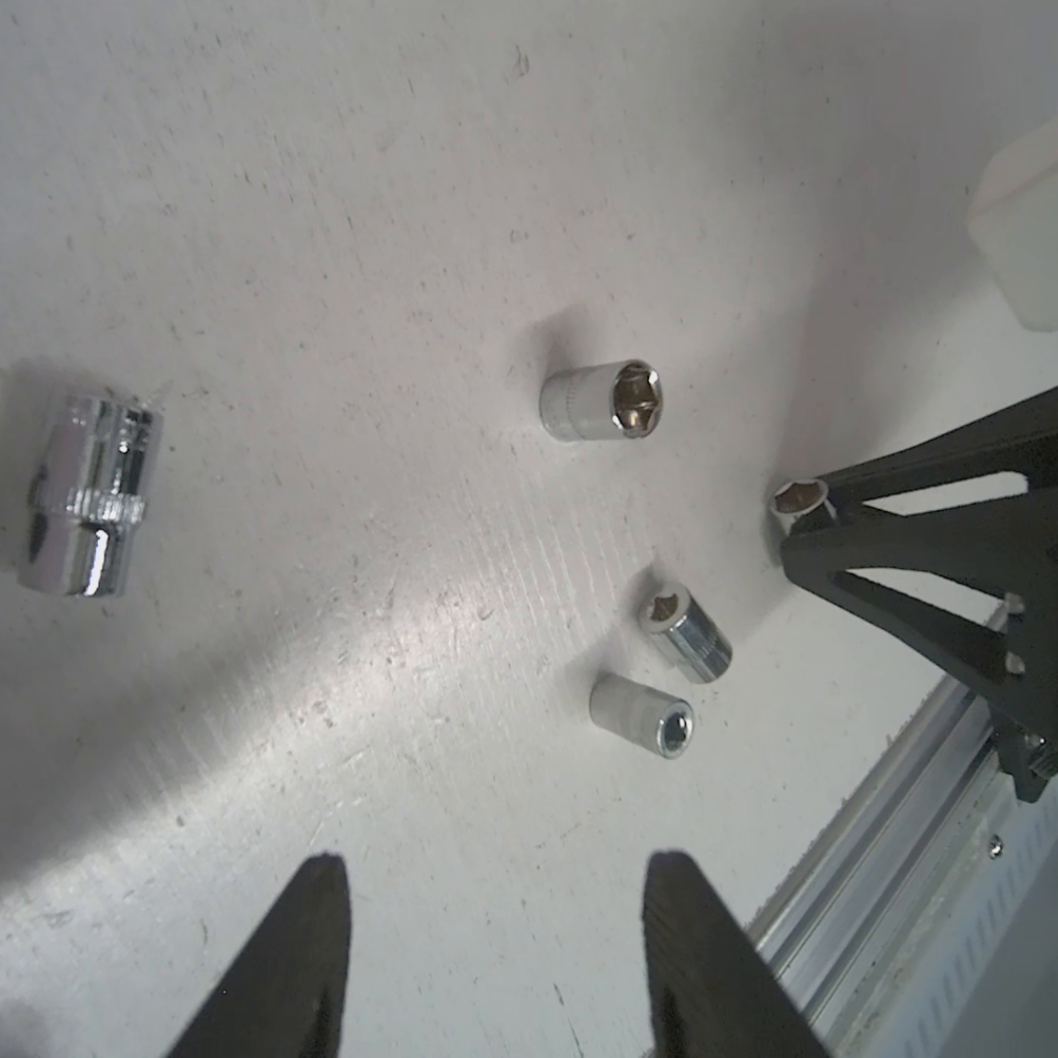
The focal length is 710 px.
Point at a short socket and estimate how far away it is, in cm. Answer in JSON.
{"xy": [603, 402], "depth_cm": 15.2}
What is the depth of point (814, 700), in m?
0.236
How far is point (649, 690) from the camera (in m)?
0.174
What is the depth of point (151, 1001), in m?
0.128
